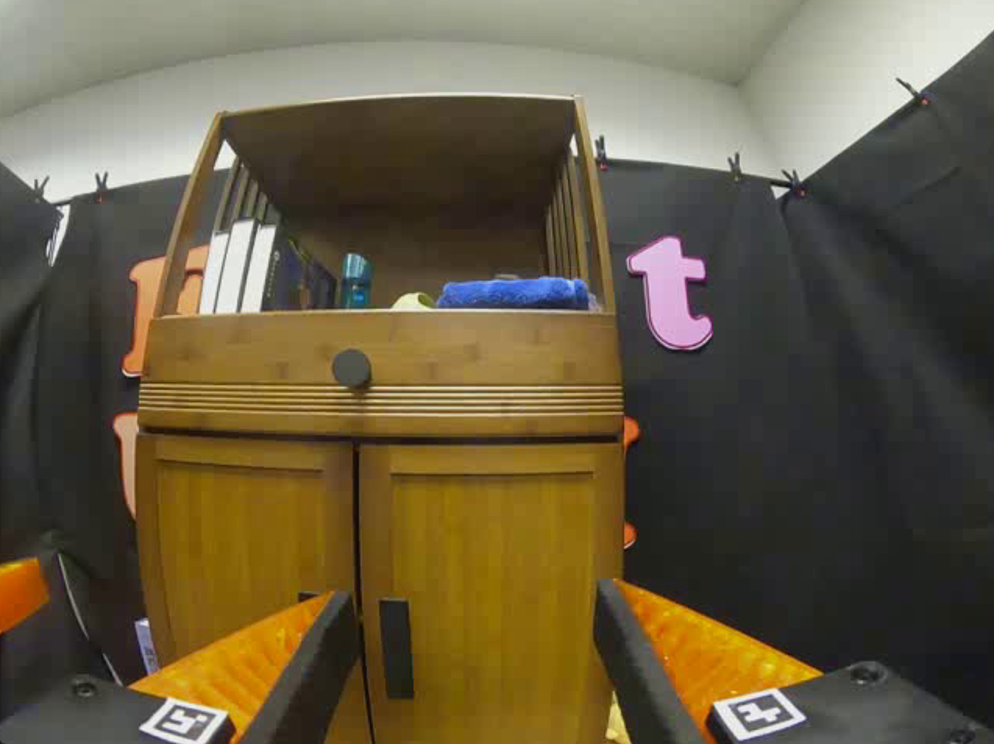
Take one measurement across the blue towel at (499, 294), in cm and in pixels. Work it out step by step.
Real size ≈ 17.4 cm
Endpoints: (442, 294), (587, 294)
Size in pixels = 587 − 442 = 145 px
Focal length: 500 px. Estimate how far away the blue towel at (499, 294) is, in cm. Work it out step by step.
Distance = focal length × real size ÷ size in pixels = 500 × 17.4 ÷ 145 = 60.0 cm
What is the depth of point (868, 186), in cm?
85.0
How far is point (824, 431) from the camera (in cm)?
90.4
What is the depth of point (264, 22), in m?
1.681
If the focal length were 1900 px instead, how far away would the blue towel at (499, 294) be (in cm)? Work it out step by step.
Distance = focal length × real size ÷ size in pixels = 1900 × 17.4 ÷ 145 = 228.0 cm
